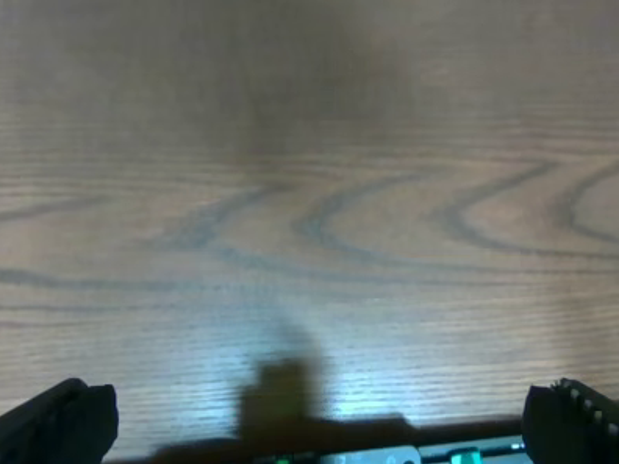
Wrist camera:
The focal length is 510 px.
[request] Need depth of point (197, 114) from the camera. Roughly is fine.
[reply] 16 inches.
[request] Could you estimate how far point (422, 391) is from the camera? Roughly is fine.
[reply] 16 inches.
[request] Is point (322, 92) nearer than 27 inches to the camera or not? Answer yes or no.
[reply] Yes.
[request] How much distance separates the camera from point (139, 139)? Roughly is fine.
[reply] 16 inches.
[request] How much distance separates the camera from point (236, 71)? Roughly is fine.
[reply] 16 inches.
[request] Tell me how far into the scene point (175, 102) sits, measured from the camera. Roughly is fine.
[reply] 16 inches.
